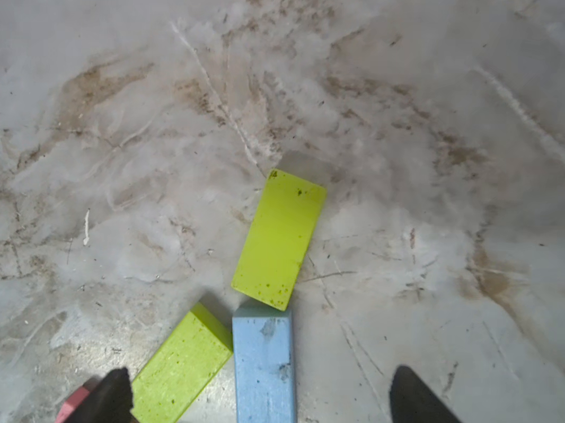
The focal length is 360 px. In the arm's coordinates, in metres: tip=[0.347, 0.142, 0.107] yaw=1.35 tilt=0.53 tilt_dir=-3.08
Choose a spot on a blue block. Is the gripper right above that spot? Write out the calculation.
Blue block: at (265, 380)
Going straight down, the gripper lands at: (290, 303)
Gap right in the image ≈ -0.012 m
Gap up in the image ≈ -0.037 m
Image right, in the arm's axes = (cos(yaw), sin(yaw)) = (cos(1.35), sin(1.35)) = (0.219, 0.976)
Image up, in the arm's axes = (-sin(yaw), cos(yaw)) = (-0.976, 0.219)
Move = gap right * image right + gap up * image up = -0.012 * (0.219, 0.976) + (-0.037) * (-0.976, 0.219) = (0.033, -0.020) m
New position = tip + move = (0.347, 0.142) + (0.033, -0.020) = (0.380, 0.122) m
Distance to move = sqrt(0.033^2 + (-0.020)^2) = 0.039 m
Lined up (within 0.02 m)? 0.039 >= 0.02, so no
